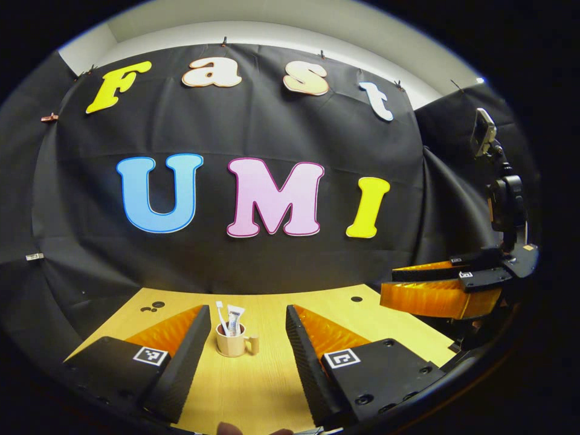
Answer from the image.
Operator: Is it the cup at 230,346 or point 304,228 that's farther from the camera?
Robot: Point 304,228, it's more distant.
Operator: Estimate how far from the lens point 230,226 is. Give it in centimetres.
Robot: Depth: 67.6cm.
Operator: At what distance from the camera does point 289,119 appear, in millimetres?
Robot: Approximately 663mm.
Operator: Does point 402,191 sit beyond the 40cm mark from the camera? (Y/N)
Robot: Y.
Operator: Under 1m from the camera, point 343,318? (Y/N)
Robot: Y.
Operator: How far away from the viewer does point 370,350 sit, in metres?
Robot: Roughly 0.070m from the viewpoint.
